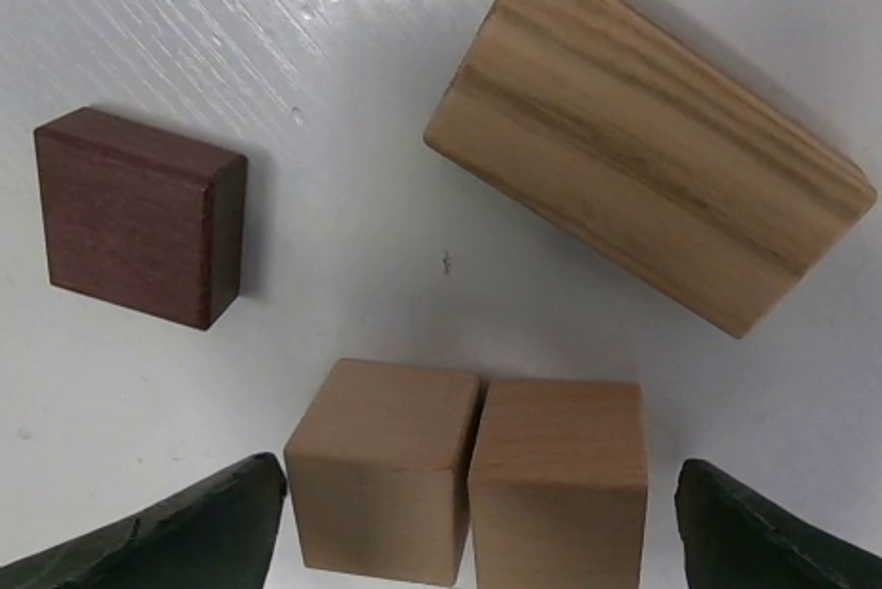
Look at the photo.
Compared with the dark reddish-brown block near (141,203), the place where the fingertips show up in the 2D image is lower.
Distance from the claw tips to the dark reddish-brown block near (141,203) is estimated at 0.08 metres.
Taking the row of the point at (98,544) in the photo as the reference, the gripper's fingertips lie above it.
